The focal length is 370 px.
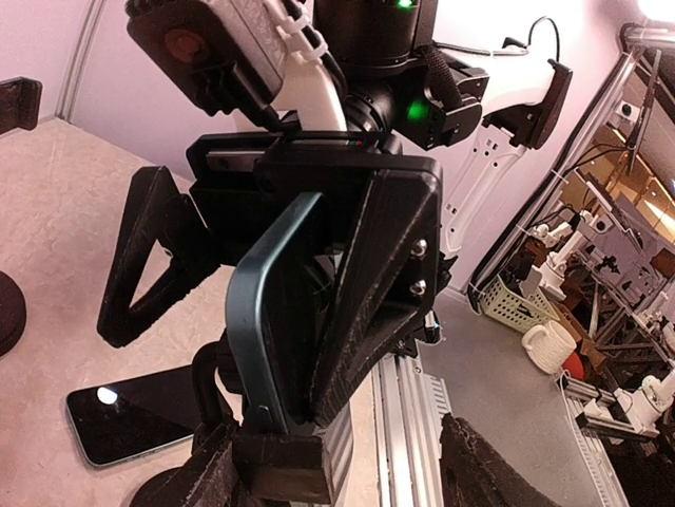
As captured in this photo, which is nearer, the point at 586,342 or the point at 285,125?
the point at 285,125

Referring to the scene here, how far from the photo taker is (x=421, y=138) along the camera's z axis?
22.2 cm

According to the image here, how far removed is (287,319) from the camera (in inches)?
3.88

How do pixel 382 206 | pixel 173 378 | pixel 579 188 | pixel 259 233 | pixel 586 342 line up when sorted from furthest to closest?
pixel 586 342 → pixel 579 188 → pixel 173 378 → pixel 259 233 → pixel 382 206

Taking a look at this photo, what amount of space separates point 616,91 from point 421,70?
0.72m

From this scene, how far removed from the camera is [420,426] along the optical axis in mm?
430

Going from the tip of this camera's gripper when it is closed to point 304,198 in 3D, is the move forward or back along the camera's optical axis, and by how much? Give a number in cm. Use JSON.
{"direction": "forward", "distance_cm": 3.2}

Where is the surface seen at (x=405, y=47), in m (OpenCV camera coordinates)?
(0.035, -0.109, 0.174)

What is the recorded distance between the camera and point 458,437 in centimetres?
8.0

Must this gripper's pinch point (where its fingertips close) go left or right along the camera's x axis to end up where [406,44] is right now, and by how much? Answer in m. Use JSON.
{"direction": "right", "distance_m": 0.035}

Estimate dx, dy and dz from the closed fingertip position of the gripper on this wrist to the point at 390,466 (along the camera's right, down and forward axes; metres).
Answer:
(0.056, 0.179, 0.263)

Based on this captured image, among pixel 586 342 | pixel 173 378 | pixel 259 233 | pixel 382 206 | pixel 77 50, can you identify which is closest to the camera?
pixel 382 206

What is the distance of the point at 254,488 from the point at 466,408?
50.1 cm

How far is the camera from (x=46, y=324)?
0.28 meters

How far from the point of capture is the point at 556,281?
1.27 metres

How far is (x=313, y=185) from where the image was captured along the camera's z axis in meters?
0.13

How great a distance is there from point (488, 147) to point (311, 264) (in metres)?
0.50

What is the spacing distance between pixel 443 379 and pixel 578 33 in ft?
2.36

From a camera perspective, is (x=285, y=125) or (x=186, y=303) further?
(x=186, y=303)

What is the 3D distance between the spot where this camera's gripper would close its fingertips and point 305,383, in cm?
1.9

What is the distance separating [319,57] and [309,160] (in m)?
0.04

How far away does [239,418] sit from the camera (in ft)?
1.06

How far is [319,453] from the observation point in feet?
0.25

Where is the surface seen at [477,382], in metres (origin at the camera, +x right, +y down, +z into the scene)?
(0.233, 0.215, 0.571)

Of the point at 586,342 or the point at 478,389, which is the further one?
the point at 586,342

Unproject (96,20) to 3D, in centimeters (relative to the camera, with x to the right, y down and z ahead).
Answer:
(-49.5, -47.7, 54.2)

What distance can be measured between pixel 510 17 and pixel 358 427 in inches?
28.77
